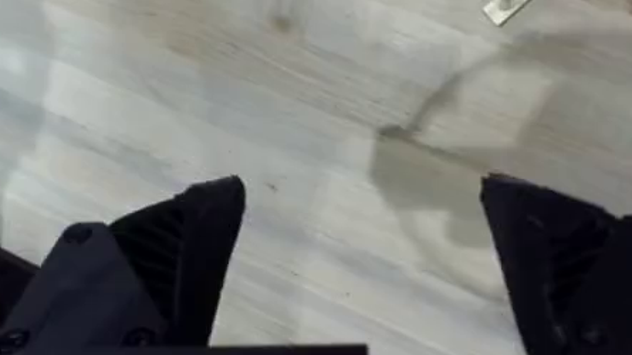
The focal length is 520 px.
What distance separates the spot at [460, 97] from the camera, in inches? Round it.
15

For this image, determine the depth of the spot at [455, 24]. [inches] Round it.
14

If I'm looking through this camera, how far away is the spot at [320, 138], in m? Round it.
0.41

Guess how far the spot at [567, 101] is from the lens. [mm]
347

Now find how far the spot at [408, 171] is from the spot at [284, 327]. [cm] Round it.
18

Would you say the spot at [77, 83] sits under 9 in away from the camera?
Nope.

